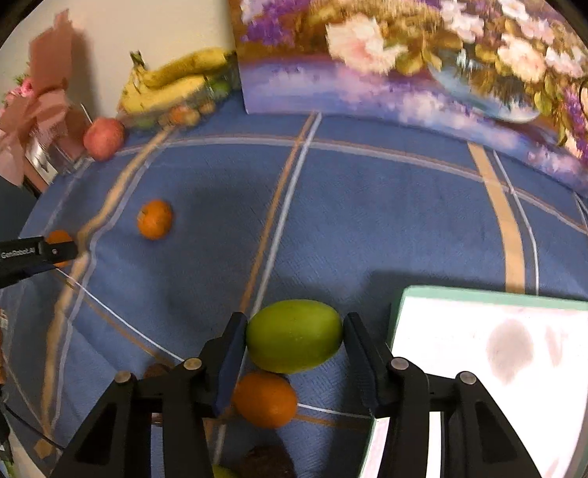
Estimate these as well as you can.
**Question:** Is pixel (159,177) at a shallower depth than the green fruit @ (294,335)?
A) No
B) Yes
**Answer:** A

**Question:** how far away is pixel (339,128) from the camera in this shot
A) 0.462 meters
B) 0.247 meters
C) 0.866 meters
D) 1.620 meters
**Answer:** B

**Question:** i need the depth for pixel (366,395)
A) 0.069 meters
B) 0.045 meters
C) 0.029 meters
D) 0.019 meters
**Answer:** A

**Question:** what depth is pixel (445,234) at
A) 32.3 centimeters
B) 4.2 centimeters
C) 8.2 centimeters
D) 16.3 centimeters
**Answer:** D

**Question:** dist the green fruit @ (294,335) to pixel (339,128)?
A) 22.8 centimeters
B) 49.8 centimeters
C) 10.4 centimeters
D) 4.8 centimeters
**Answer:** A

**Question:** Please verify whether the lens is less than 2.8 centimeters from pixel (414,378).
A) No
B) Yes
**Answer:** A

